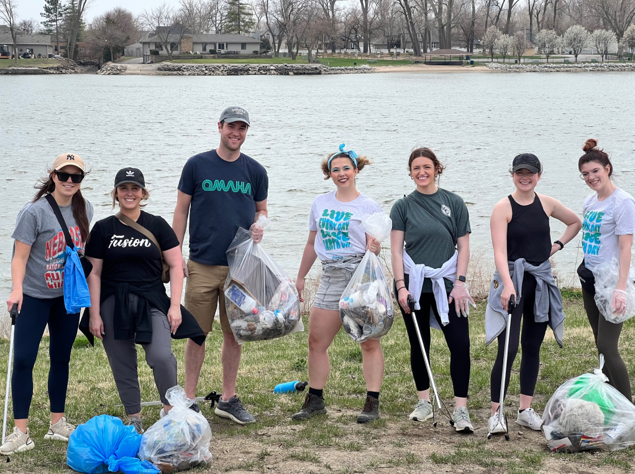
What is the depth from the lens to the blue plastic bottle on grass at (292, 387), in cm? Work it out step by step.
Opposite edges: (274, 388), (307, 384)
Physical span across the line of sight ~ 29.1 cm
Span in the image = sqrt((307 - 274)**2 + (388 - 384)**2) = 33 px
Focal length ~ 680 px
Distance = focal length * physical span / span in the image = 680 * 29.1 / 33 = 599.6 cm
